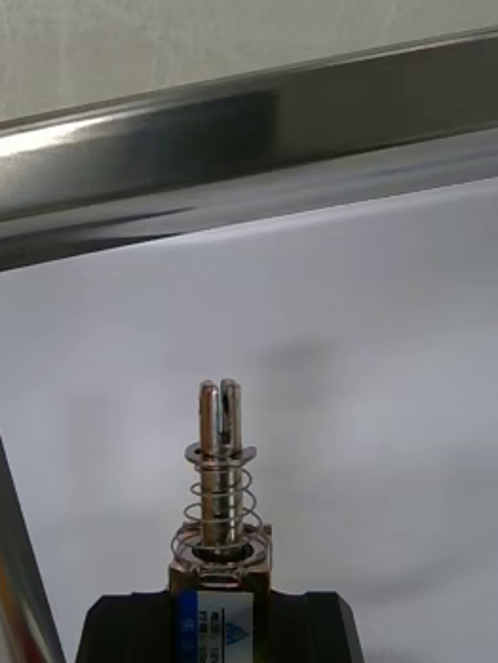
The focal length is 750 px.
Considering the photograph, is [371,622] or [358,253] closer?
[358,253]

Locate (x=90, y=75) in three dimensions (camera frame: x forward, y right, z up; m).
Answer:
(0.117, -0.026, 0.042)

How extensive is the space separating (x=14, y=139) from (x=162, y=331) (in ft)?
0.150

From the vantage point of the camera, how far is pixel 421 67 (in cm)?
9.1

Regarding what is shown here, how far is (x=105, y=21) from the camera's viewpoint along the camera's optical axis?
11.5cm

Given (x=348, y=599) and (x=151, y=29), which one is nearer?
(x=151, y=29)

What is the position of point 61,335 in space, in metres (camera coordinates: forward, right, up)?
(0.126, -0.032, -0.001)

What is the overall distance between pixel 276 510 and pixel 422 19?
8.8 cm

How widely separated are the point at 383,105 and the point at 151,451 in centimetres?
7.2

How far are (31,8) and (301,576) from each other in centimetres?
11.0

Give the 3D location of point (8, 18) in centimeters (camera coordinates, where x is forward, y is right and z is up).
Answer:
(11.4, -3.8, 5.0)

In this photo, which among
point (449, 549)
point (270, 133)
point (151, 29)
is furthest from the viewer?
point (449, 549)

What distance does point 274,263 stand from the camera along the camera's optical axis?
4.94 inches

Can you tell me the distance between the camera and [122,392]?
0.130 m

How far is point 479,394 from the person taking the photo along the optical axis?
0.135 m

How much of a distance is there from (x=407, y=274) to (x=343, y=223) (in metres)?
0.014

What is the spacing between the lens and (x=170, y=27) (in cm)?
11.6

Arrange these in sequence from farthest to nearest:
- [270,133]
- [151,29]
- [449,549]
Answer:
1. [449,549]
2. [151,29]
3. [270,133]

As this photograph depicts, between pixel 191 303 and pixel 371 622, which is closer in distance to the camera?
pixel 191 303

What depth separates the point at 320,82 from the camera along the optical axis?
9.1cm

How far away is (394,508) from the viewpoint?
0.140 metres

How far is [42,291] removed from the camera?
0.405ft
